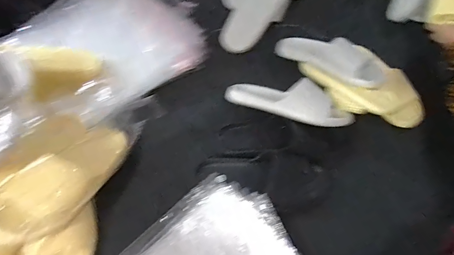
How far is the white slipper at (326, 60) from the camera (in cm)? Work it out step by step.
Edges: (279, 40), (384, 82)
Real span across the view ≈ 25.9 cm
Span in pixels = √((384 − 279)² + (82 − 40)²) = 113 px
Focal length ≈ 320 px
Depth = focal length × real span ÷ span in pixels = 320 × 25.9 ÷ 113 = 73.3 cm
